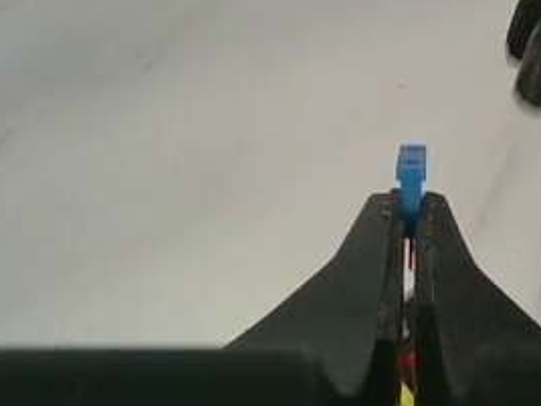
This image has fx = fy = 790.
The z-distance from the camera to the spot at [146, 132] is 0.380 m.
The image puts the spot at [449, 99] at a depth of 0.450 m.
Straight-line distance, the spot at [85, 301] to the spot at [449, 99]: 0.230 m.
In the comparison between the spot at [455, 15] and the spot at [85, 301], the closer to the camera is the spot at [85, 301].
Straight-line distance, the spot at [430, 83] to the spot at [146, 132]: 0.170 m.
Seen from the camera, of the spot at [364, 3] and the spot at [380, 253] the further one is the spot at [364, 3].
